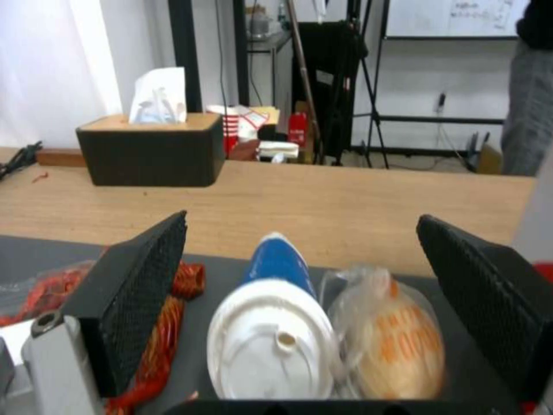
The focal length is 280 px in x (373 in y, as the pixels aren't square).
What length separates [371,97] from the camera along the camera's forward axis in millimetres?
1858

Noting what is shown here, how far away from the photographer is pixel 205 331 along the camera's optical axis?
0.27 meters

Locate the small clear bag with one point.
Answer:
(389, 339)

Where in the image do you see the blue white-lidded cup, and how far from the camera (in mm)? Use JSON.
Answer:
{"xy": [275, 339], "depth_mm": 175}

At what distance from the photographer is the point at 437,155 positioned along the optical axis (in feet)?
8.61

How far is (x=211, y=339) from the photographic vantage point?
0.619ft

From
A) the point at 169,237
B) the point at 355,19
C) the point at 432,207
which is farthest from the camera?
the point at 355,19

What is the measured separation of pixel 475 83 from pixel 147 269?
297.4 centimetres

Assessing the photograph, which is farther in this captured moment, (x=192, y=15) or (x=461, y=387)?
(x=192, y=15)

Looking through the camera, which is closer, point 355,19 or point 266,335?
point 266,335

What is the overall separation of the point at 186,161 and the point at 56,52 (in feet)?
0.91

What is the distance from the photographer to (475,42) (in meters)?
2.24

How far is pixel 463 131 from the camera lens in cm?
252.4

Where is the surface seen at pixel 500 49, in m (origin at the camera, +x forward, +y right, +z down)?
(2.233, 1.804, -0.953)

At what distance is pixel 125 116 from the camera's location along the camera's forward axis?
1.801 ft

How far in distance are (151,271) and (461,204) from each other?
0.48m

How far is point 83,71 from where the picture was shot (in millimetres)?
502

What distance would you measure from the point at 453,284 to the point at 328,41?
235.6 cm

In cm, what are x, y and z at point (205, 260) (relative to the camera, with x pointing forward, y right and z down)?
(34.8, -8.8, 4.9)
